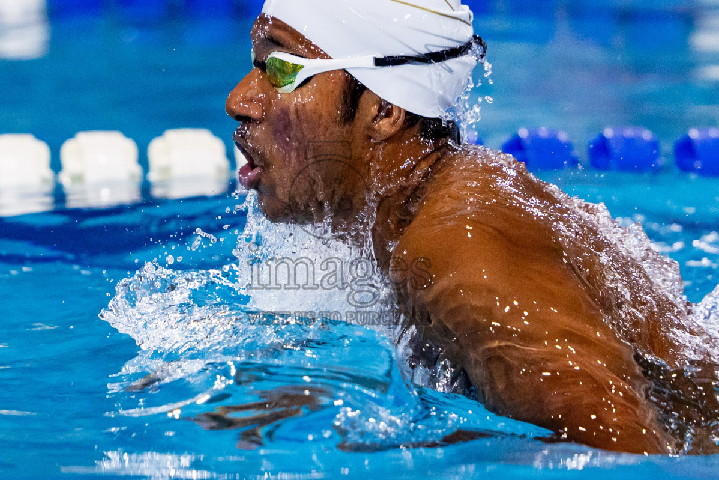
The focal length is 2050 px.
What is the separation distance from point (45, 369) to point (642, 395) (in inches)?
70.8

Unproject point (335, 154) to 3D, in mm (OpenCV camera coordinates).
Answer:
(-47, -170, 4081)

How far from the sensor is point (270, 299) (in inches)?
206

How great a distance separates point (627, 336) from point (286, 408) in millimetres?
640

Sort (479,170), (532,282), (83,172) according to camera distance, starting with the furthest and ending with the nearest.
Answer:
(83,172) > (479,170) > (532,282)

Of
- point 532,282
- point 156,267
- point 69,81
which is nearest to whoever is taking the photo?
point 532,282

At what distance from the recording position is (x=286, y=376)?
402 cm

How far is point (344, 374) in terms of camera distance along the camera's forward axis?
13.2 feet

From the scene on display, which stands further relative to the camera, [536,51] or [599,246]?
[536,51]

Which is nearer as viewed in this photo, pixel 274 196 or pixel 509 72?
pixel 274 196

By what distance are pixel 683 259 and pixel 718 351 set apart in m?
2.64

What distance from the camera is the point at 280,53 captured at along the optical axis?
4.12 m

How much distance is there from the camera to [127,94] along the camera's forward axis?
11.5 m

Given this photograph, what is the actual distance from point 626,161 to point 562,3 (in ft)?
23.6

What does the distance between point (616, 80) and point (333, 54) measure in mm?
8271

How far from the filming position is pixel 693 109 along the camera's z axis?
11.2m

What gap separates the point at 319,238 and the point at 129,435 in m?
0.96

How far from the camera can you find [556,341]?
331cm

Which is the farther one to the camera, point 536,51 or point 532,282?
point 536,51

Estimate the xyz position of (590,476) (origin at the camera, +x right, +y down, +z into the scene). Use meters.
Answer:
(0.38, 0.39, 3.41)

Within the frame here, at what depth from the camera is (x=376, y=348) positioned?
424 centimetres

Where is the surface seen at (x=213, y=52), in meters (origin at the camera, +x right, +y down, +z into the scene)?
(-0.95, -1.22, 13.28)

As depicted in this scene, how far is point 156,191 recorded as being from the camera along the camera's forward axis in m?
8.14
